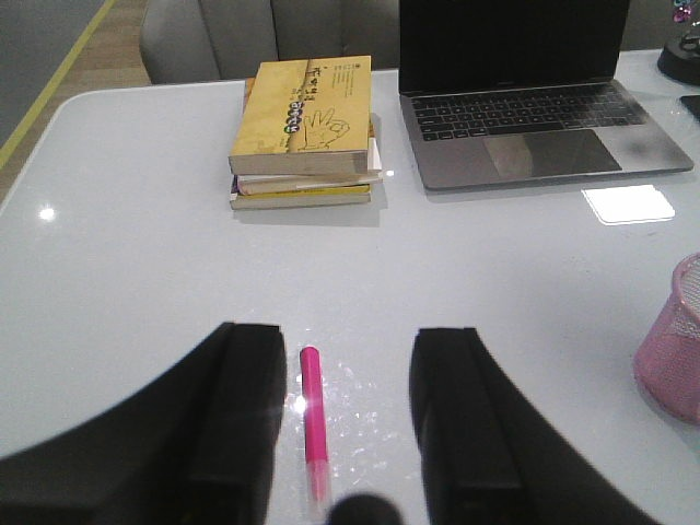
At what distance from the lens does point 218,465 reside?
7.7 centimetres

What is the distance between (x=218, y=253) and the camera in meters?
0.54

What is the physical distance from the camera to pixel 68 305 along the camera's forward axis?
499 mm

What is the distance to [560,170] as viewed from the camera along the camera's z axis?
0.60 m

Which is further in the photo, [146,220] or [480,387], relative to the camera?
[146,220]

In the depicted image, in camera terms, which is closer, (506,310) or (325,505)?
(325,505)

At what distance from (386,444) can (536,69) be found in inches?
21.99

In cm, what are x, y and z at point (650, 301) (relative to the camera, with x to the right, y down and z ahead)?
(26.4, 5.6, 47.7)

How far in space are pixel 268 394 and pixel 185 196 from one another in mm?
550

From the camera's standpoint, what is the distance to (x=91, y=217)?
23.22 inches

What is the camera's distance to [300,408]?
0.42 metres

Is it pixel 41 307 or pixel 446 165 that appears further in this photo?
pixel 446 165

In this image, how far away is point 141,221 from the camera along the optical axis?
1.906ft

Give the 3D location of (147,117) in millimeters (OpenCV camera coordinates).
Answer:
(-277, -164, 734)

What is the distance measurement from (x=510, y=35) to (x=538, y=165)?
20.5cm

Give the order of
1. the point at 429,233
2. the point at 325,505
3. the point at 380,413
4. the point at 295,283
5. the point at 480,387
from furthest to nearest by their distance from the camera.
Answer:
the point at 429,233
the point at 295,283
the point at 380,413
the point at 325,505
the point at 480,387

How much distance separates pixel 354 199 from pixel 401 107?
197 millimetres

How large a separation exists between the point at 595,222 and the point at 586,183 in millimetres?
66

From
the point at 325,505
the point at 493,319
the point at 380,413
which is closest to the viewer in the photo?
the point at 325,505

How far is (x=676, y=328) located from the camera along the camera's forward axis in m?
0.37

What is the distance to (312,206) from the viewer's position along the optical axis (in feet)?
1.93

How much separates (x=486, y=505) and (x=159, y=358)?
1.402 ft

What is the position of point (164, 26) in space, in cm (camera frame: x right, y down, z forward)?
(-31.4, -35.6, 91.0)
